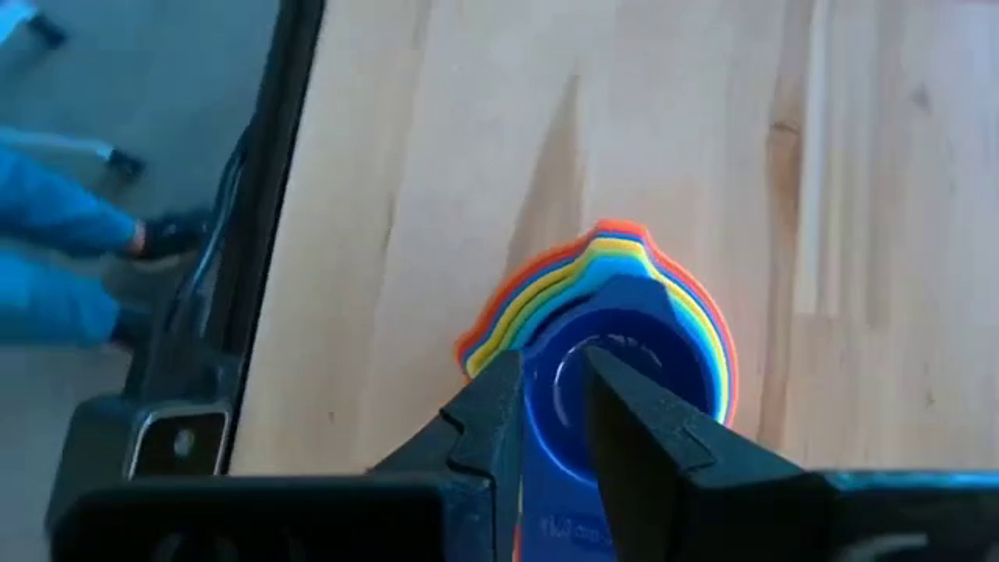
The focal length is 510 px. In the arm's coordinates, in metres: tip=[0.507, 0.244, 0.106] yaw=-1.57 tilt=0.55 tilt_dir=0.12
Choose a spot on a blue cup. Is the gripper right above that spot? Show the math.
Blue cup: at (645, 358)
Where the gripper would land: (555, 370)
Error right in the picture ≈ 0.027 m
Error up in the picture ≈ 0.004 m
Picture right, in the arm's axes = (cos(yaw), sin(yaw)) = (cos(-1.57), sin(-1.57)) = (0.001, -1.000)
Picture up, in the arm's axes = (-sin(yaw), cos(yaw)) = (1.000, 0.001)
Move = error right * picture right + error up * picture up = 0.027 * (0.001, -1.000) + 0.004 * (1.000, 0.001) = (0.004, -0.027) m
Goal = tip + move = (0.507, 0.244) + (0.004, -0.027) = (0.511, 0.217) m
Length of the move = sqrt(0.004^2 + (-0.027)^2) = 0.027 m
Lined up (within 0.02 m)? 0.027 >= 0.02, so no
